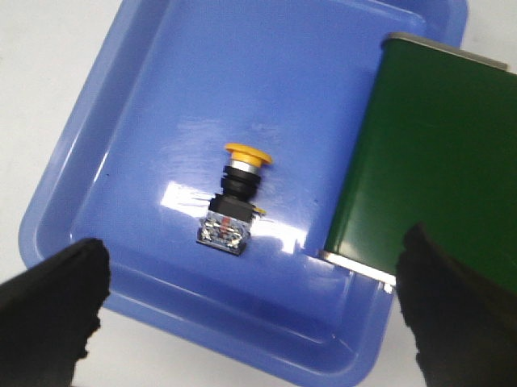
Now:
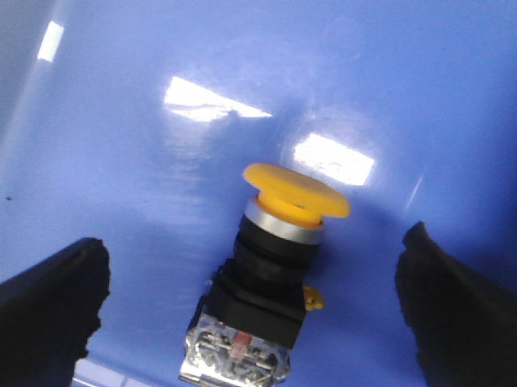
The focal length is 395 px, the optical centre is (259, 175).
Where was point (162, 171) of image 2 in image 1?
[185, 157]
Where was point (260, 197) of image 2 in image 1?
[232, 154]
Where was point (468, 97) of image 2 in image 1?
[327, 115]
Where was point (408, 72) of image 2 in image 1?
[298, 106]
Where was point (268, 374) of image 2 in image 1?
[238, 238]
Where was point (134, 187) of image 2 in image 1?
[171, 166]
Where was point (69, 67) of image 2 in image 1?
[141, 112]
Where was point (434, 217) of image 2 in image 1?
[318, 171]
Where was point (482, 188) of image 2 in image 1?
[338, 155]
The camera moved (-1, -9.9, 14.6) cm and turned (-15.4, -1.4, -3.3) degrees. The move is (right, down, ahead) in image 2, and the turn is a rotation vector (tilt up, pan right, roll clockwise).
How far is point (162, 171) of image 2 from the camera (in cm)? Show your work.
In image 1: (185, 157)
Lens distortion: small
Corrected for the turn = (185, 157) rotated by (15.4, 1.4, 3.3) degrees = (196, 43)
Shift in y = 43 - 171 = -128 px
Pixels from centre = 43 - 175 = -132 px
Depth = (focal length * move down - pixels from centre * move ahead) / shift = (395 * (-9.9) - (-132) * 14.6) / (-128) = (-3910.5 - (-1927.2)) / (-128) = -1983.3 / (-128) = 15.5 cm
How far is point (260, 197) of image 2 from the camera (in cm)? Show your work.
In image 1: (232, 154)
Lens distortion: small
Corrected for the turn = (232, 154) rotated by (15.4, 1.4, 3.3) degrees = (245, 42)
Shift in y = 42 - 197 = -155 px
Pixels from centre = 42 - 175 = -133 px
Depth = (focal length * move down - pixels from centre * move ahead) / shift = (395 * (-9.9) - (-133) * 14.6) / (-155) = (-3910.5 - (-1941.8)) / (-155) = -1968.7 / (-155) = 12.7 cm
